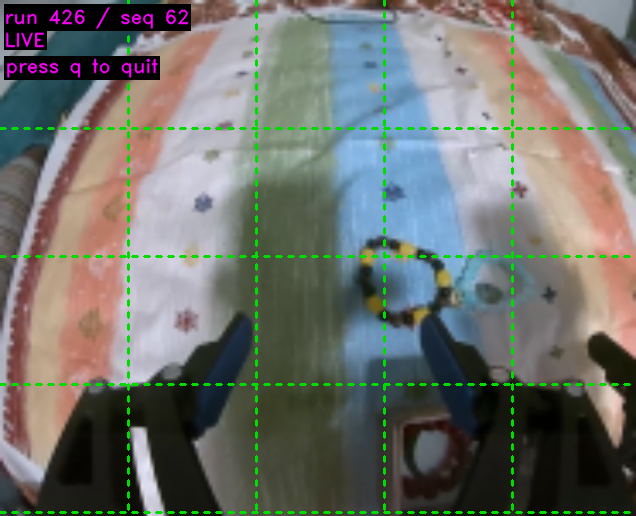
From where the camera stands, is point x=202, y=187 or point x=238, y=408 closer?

Point x=238, y=408

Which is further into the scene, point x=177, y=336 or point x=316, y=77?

Point x=316, y=77

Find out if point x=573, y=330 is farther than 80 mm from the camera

Yes

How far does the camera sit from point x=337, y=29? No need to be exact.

385 mm

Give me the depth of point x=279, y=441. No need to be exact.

178 mm

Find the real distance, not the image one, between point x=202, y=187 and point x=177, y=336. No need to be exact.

150 mm

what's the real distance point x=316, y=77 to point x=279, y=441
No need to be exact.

409 mm

